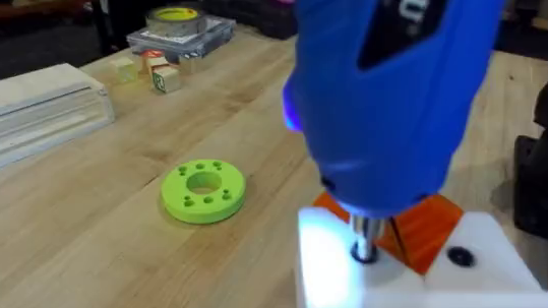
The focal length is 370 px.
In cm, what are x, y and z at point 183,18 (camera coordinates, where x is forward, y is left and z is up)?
(70.9, 17.0, 25.5)

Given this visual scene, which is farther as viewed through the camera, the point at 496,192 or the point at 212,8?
the point at 212,8

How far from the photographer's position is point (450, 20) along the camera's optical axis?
0.283ft

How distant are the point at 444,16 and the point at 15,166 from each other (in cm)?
49.2

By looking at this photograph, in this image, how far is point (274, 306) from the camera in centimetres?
30.6

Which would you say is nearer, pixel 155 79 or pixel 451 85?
pixel 451 85

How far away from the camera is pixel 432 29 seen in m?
0.087

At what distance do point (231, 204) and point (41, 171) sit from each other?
234mm

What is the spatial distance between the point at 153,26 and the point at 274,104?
0.985 ft

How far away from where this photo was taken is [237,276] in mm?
328

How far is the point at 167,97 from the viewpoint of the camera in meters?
0.586

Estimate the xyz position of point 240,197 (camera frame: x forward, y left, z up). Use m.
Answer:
(0.386, 0.035, -0.046)

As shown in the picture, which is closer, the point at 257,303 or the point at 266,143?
the point at 257,303

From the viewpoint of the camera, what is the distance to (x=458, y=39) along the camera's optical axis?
88 mm

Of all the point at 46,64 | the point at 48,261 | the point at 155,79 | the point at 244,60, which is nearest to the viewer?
the point at 48,261

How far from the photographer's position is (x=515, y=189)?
42.9 cm

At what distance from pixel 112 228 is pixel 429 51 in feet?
1.165

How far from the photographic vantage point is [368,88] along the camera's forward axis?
96mm

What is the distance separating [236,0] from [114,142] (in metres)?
0.500

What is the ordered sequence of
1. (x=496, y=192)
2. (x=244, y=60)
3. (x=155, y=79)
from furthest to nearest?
1. (x=244, y=60)
2. (x=155, y=79)
3. (x=496, y=192)

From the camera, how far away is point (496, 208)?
0.413 meters

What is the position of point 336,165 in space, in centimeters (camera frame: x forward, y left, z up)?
(11.5, -1.9, -0.4)

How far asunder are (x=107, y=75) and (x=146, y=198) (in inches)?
12.90
